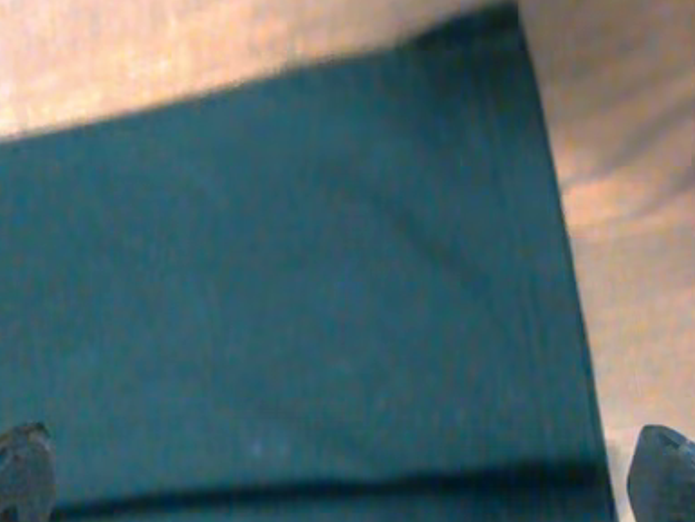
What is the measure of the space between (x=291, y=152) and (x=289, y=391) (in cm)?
10.3

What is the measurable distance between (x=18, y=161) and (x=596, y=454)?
292 millimetres

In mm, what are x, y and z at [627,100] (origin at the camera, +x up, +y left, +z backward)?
(62, -108, -226)

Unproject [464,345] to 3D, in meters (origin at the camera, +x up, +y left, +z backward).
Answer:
(-0.034, -0.047, -0.238)

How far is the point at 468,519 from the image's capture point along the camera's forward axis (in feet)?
0.775

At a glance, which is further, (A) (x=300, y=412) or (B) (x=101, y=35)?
(B) (x=101, y=35)

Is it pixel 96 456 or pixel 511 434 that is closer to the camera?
pixel 511 434

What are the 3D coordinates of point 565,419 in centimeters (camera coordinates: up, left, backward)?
(-6.2, -8.5, -22.9)

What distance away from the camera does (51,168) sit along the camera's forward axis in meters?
0.281

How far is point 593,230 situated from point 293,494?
16.5 centimetres

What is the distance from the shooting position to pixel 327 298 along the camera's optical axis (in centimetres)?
25.0

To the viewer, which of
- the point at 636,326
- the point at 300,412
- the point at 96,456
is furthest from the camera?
the point at 96,456

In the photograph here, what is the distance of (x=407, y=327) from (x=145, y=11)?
0.623 ft

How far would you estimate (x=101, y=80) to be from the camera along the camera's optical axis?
27.6cm

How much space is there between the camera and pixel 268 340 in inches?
10.07

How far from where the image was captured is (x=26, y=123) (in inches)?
11.22

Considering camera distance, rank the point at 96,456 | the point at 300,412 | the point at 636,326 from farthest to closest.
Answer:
the point at 96,456 > the point at 300,412 > the point at 636,326

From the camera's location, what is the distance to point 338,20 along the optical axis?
25.2 cm

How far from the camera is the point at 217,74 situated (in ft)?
0.865

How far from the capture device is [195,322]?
0.263m

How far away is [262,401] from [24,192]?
0.157m

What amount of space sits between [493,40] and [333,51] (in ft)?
0.220
